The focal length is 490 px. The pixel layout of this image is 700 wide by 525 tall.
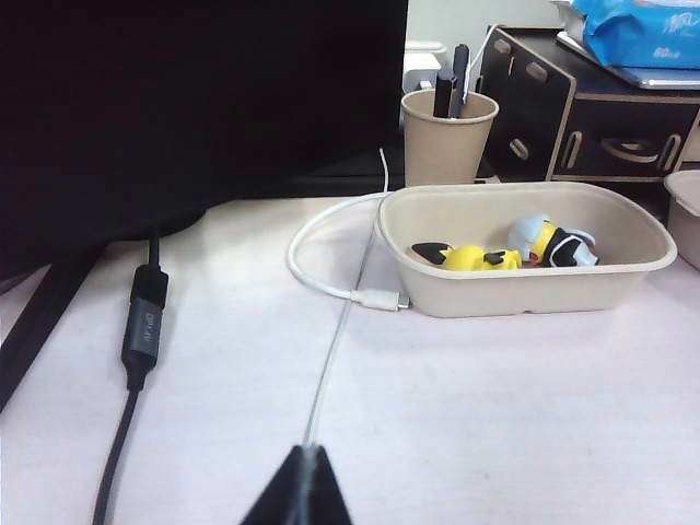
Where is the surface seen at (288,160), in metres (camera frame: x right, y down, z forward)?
(-0.052, -0.076, 0.365)

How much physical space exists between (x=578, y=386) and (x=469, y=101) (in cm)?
24.4

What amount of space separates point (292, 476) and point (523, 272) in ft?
0.76

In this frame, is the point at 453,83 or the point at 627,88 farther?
the point at 627,88

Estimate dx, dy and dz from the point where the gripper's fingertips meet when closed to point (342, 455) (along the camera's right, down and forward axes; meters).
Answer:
(0.001, 0.055, 0.147)

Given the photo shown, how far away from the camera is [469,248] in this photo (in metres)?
0.33

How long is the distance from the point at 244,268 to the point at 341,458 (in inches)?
6.75

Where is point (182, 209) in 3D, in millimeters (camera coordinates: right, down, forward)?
(-117, -36, 329)

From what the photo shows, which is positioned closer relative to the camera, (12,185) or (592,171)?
(12,185)

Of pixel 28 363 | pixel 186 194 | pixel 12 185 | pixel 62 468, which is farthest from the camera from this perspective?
pixel 186 194

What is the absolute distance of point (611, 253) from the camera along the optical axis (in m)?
0.36

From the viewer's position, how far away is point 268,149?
34.9cm

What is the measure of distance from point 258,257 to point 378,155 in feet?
0.65

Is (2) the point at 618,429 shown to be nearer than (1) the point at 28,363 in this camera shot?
Yes

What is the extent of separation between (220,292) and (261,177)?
0.287 ft

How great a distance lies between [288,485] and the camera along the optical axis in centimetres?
8.3

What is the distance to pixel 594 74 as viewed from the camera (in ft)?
1.29

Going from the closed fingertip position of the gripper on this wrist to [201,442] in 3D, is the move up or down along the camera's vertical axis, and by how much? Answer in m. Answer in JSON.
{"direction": "down", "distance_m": 0.050}

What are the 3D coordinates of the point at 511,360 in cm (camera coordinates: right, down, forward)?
(9.0, 5.7, 29.5)

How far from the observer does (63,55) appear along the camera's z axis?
24.1 centimetres

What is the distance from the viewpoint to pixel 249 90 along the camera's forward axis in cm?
31.6

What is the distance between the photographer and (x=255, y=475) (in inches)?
9.17

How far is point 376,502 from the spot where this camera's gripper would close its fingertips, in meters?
0.15

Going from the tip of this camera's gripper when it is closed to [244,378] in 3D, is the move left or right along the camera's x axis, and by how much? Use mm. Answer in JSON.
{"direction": "left", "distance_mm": 55}

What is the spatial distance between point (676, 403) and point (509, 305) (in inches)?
4.04

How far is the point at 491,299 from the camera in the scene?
0.31 m

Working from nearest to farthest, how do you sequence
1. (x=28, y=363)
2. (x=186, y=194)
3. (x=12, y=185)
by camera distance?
(x=12, y=185) < (x=28, y=363) < (x=186, y=194)
